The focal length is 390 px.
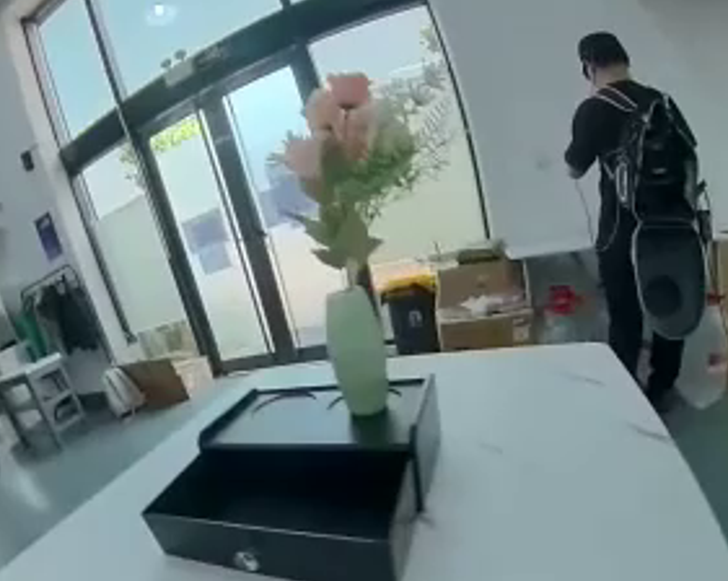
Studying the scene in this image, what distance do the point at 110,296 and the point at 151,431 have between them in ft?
5.641

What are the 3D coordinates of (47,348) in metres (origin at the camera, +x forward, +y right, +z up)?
(3.195, -3.193, -0.403)

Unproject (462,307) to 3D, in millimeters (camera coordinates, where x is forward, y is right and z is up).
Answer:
(2323, 559, -83)

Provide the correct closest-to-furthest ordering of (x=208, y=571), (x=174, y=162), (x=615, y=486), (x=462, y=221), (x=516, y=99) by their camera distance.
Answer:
(x=208, y=571), (x=615, y=486), (x=516, y=99), (x=462, y=221), (x=174, y=162)

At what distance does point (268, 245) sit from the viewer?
3331 mm

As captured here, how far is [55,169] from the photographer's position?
324.2cm

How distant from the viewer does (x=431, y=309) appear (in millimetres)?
2760

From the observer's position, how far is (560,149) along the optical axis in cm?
251.5

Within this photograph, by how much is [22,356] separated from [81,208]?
168.0cm

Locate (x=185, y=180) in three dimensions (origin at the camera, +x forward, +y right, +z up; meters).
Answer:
(3.356, -1.515, 1.050)

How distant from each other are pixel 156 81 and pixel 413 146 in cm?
370.4

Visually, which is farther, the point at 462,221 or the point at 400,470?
the point at 462,221

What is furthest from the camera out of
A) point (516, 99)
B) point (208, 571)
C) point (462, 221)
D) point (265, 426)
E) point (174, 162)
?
point (174, 162)

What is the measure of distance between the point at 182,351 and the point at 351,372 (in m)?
3.666

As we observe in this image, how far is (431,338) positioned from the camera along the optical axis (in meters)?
2.796

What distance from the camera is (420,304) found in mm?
2781

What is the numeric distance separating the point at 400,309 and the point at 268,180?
4.948ft

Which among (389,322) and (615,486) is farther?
(389,322)

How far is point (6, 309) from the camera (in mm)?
3226

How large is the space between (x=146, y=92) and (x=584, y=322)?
367.1cm

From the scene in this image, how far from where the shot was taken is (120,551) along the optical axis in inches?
11.49

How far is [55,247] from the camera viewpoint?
3.229 meters
